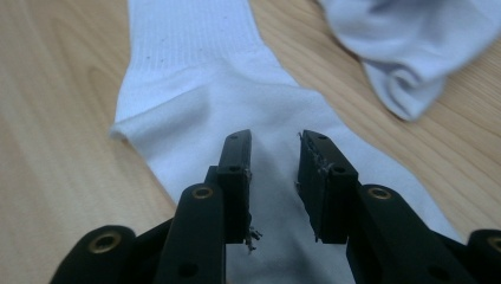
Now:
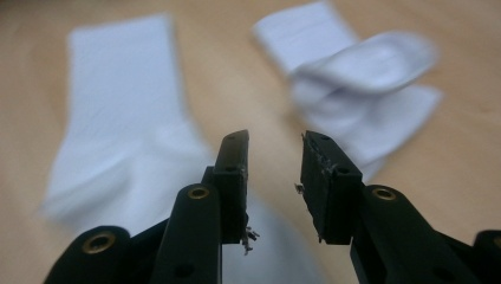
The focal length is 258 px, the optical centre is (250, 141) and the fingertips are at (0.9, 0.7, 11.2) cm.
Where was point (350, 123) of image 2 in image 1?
[402, 41]
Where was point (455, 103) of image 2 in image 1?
out of view
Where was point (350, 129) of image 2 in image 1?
[401, 49]
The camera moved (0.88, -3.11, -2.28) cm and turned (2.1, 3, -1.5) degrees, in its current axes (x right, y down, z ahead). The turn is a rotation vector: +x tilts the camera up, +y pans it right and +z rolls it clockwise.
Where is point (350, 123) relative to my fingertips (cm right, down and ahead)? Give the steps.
Same point in image 1: (402, 41)
Lens distortion: small
With the camera's turn undone = (402, 41) rotated by (-2.1, -3, 1.5) degrees = (385, 58)
Disparity in y = 58 - 123 = -65 px
Pixels from centre = 58 - 141 = -83 px
Depth = (focal length * move down - pixels from centre * move ahead) / disparity = (258 * (-3.11) - (-83) * (-2.28)) / (-65) = (-802.38 - 189.24) / (-65) = -991.62 / (-65) = 15.3 cm
Right of the camera = (x - centre x) * depth / focal length = (350 - 250) * 15.3 / 258 = 5.9 cm
Down from the camera = (y - centre y) * depth / focal length = (123 - 141) * 15.3 / 258 = -1.1 cm
From the fingertips = (right, down, depth) - fingertips = (5.9, -1.1, 15.3) - (0.9, 0.7, 11.2) = (5.0, -1.8, 4.1) cm
Is that point where the fingertips would close? no
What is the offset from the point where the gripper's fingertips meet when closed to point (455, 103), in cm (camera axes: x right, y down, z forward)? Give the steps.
Same point in image 1: out of view, so can't triangulate
Estimated depth ≈ 18.3 cm
Right of the camera ≈ 14.8 cm
Down from the camera ≈ -2.7 cm
From the fingertips = (right, down, depth) - fingertips = (14.8, -2.7, 18.3) - (0.9, 0.7, 11.2) = (13.9, -3.4, 7.1) cm
Is that point where the fingertips would close? no
